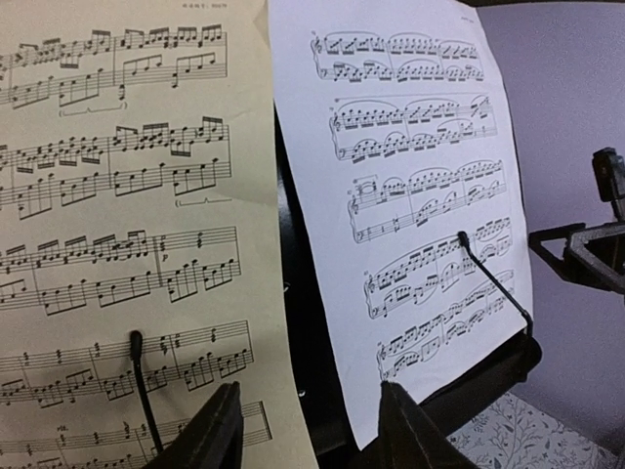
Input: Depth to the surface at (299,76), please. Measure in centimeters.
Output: 16.2
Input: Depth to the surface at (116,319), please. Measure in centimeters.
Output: 13.0
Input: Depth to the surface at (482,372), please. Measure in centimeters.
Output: 23.2
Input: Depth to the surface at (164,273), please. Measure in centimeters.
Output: 14.0
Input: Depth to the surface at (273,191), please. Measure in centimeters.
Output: 15.6
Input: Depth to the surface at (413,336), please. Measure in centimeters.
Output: 20.4
